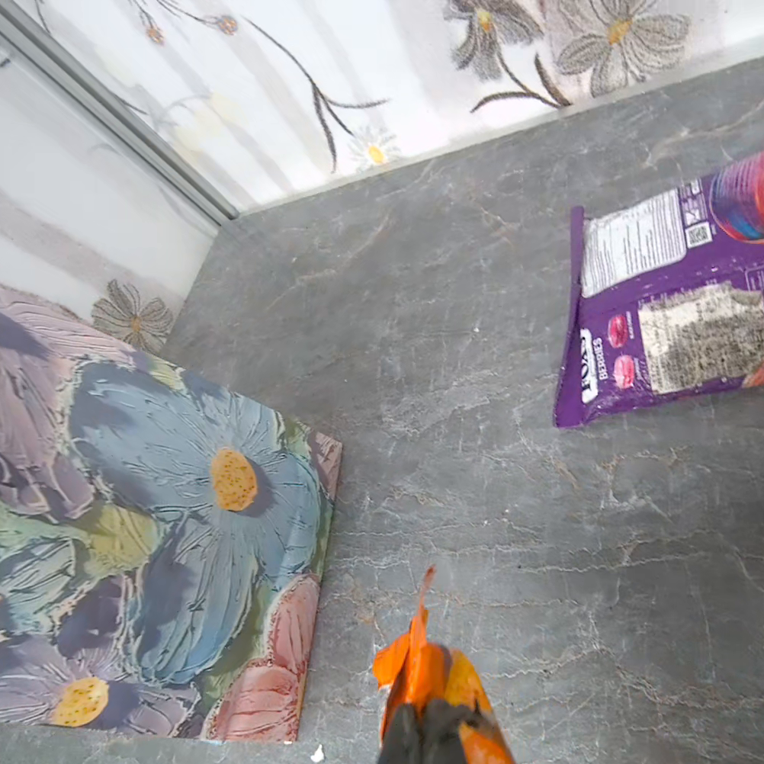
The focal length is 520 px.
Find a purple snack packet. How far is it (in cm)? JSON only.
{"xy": [703, 268], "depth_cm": 27.8}
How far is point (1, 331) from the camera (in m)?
0.224
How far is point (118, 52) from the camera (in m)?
0.595
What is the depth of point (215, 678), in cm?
30.1
